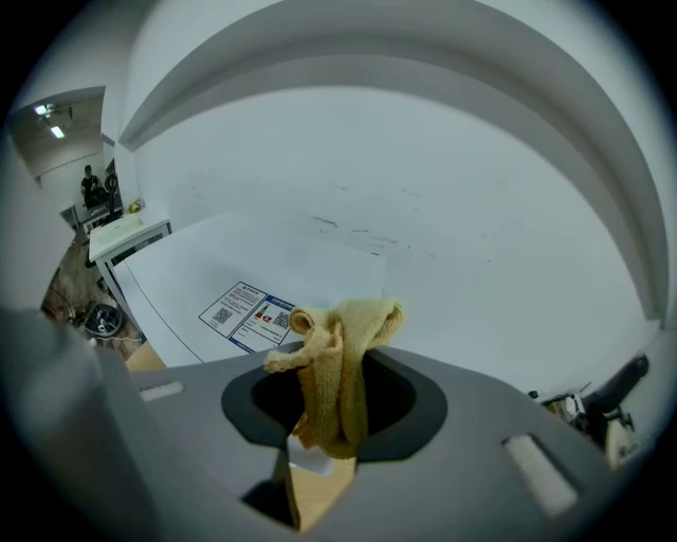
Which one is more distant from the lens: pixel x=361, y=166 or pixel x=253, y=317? That's pixel x=361, y=166.
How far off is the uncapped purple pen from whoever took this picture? This image doesn't seem to have an uncapped purple pen in it.
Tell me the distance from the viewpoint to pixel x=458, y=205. 299 mm from the camera.
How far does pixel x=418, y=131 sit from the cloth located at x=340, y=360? It comes to 414 mm.
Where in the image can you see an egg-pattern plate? I don't see any egg-pattern plate in this image.
